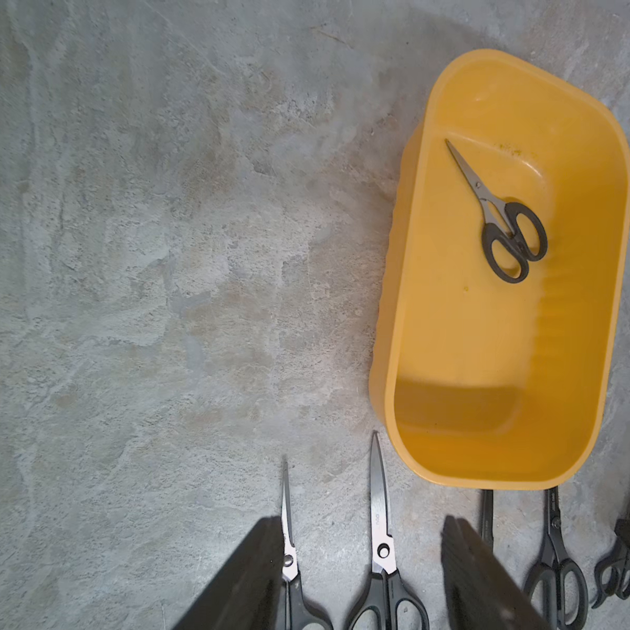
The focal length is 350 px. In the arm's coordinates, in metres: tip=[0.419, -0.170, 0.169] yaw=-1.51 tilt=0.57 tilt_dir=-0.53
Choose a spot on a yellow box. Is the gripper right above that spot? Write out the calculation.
Yellow box: pixel (492, 353)
Going straight down, the gripper lands at: (292, 406)
Gap right in the picture ~ 0.158 m
Gap up in the picture ~ 0.029 m
Picture right, in the arm's axes = (cos(yaw), sin(yaw)) = (cos(-1.51), sin(-1.51)) = (0.061, -0.998)
Picture up, in the arm's axes = (-sin(yaw), cos(yaw)) = (0.998, 0.061)
Move = gap right * picture right + gap up * picture up = 0.158 * (0.061, -0.998) + 0.029 * (0.998, 0.061) = (0.039, -0.156) m
Target = tip + move = (0.419, -0.170) + (0.039, -0.156) = (0.458, -0.326) m
Distance to move = sqrt(0.039**2 + (-0.156)**2) = 0.161 m
Lined up (within 0.02 m)? 0.161 >= 0.02, so no
